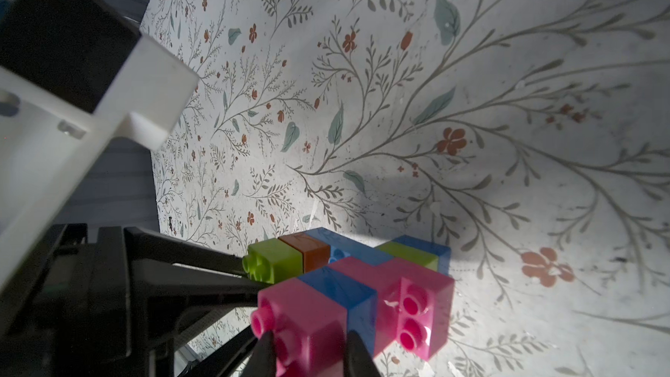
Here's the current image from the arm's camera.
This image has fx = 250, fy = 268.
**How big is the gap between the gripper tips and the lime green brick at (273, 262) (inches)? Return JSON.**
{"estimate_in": 1.9}

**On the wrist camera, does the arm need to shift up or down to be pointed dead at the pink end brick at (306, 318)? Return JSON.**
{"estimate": "up"}

